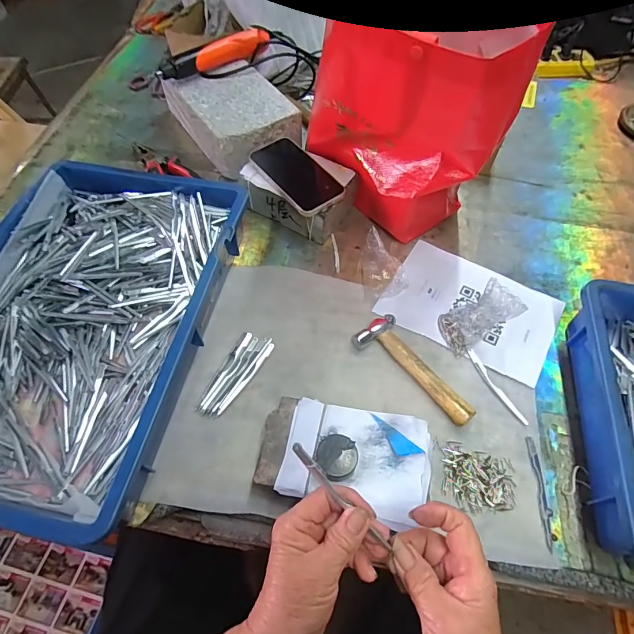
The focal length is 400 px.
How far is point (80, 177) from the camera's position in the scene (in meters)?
0.546

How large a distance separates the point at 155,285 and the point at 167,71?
1.116 ft

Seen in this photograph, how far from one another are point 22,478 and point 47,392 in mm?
89

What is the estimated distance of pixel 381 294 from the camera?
519 millimetres

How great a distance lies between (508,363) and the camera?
47.3 centimetres

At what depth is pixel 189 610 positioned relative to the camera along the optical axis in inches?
15.67

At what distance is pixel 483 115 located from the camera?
1.326 ft

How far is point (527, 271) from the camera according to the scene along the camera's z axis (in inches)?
21.54

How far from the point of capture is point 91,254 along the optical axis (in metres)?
0.493

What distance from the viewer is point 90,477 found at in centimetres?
39.3

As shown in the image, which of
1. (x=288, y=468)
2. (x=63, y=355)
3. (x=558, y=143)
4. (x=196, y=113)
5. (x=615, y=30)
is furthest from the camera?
(x=615, y=30)

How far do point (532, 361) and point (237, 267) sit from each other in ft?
1.285

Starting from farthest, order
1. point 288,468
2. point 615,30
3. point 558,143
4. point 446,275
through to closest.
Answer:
point 615,30 > point 558,143 > point 446,275 > point 288,468

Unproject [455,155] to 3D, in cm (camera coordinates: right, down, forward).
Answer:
(16.3, -19.0, 46.7)

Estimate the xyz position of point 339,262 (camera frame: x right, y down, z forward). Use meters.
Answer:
(0.031, -0.076, 0.556)

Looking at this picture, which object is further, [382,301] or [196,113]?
[196,113]

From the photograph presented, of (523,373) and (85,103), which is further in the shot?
(85,103)

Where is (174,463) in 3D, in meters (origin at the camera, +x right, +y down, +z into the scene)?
(-0.145, 0.150, 0.405)

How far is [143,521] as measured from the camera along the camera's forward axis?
0.379 m

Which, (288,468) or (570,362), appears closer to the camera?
(288,468)

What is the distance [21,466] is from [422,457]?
39.5 centimetres

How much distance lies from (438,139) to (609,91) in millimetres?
589

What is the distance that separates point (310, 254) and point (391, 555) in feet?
1.263
